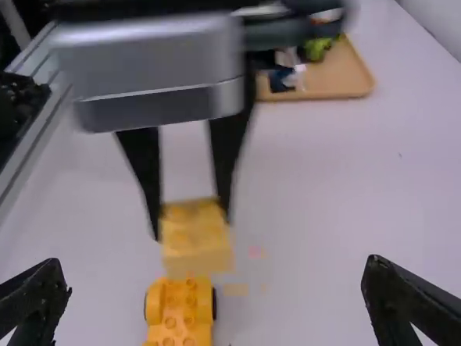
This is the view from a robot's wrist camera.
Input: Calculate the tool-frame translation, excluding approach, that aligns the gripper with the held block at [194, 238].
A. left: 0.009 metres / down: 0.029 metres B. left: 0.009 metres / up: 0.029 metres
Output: A
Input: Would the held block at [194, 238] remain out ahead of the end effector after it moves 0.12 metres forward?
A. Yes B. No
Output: B
